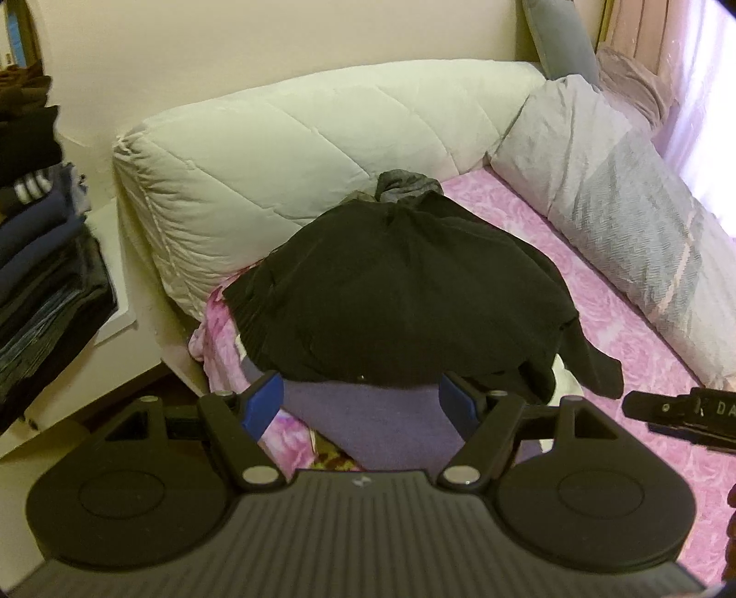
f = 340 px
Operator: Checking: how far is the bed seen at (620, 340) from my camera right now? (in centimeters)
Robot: about 57.5 cm
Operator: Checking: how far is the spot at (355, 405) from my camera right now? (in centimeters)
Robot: about 43.7 cm
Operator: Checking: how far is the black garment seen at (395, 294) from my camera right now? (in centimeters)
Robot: about 43.6 cm
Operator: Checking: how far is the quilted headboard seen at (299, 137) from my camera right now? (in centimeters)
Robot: about 54.5 cm
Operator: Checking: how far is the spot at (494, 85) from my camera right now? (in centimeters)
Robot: about 74.1 cm
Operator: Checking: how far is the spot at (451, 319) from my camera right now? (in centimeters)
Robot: about 41.7 cm
